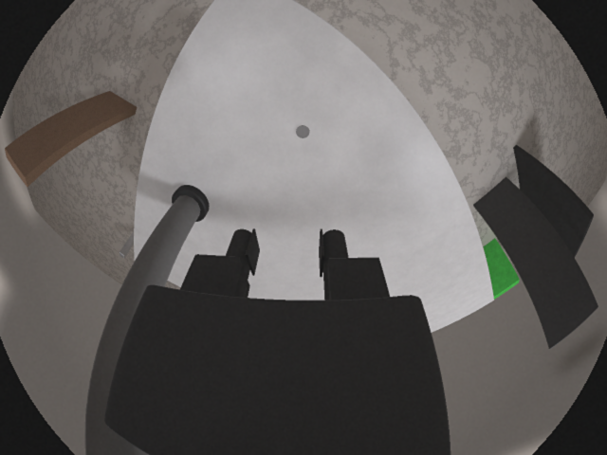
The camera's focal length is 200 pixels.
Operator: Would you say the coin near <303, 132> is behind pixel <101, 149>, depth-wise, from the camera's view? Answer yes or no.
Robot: no
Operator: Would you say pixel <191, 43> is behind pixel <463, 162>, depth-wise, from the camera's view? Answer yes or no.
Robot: no
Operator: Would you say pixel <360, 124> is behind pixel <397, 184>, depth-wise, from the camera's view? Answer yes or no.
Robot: no
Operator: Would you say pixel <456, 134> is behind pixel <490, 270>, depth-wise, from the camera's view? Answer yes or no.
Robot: no
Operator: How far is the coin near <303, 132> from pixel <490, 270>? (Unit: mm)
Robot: In the real scene, the coin near <303, 132> and pixel <490, 270> are separated by 2397 mm, point to point.
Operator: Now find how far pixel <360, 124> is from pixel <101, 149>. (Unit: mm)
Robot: The vector from pixel <101, 149> to pixel <360, 124> has a length of 2039 mm.
